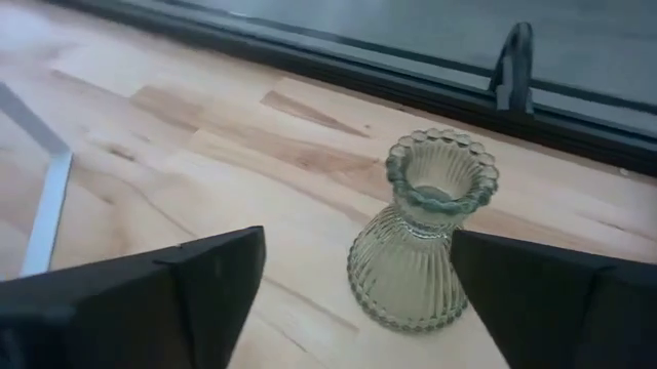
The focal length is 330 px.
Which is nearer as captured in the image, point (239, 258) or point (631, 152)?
point (239, 258)

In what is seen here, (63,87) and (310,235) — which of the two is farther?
(63,87)

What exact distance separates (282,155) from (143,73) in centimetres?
19.2

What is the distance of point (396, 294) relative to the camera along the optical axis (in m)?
0.17

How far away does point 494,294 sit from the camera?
82mm

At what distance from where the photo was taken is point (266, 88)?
0.30 metres

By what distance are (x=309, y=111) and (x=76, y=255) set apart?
190 mm

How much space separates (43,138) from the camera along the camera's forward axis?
0.809 feet

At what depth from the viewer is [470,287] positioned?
9.1cm

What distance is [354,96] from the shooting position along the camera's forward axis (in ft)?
0.93

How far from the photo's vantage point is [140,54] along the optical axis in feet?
1.15

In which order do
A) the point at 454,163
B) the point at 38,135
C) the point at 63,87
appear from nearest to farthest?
the point at 454,163, the point at 38,135, the point at 63,87

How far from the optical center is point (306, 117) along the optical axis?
0.891 feet

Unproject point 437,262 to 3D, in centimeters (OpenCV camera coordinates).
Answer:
(5.6, 4.0, 17.2)

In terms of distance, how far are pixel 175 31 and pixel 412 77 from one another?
26.1cm

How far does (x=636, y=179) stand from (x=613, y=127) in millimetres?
37

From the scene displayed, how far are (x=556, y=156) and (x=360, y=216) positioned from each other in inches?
5.73

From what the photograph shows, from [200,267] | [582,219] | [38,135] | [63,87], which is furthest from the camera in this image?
[63,87]

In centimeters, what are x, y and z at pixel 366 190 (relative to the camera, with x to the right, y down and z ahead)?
(2.5, 0.3, 22.4)

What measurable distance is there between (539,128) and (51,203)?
347 millimetres

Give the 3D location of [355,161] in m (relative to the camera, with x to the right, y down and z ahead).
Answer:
(0.019, -0.017, 0.239)

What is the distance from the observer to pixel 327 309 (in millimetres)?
178

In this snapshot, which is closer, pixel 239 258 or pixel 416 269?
pixel 239 258
